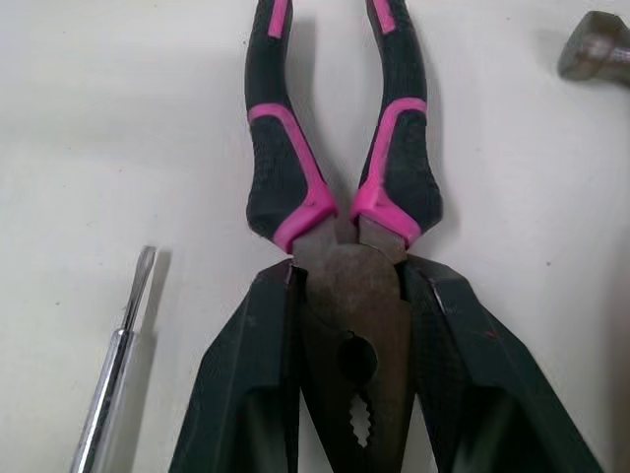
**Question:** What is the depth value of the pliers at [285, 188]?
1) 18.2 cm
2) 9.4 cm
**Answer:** 2

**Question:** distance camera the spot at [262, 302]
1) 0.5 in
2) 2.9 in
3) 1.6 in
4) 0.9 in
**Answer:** 2

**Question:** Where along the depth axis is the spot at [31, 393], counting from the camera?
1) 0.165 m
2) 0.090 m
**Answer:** 2

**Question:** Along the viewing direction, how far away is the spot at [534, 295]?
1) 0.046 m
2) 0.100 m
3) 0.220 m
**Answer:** 2

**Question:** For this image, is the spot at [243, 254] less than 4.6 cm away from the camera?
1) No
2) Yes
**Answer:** 1

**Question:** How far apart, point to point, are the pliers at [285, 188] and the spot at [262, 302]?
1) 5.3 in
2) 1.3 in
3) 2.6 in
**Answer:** 2

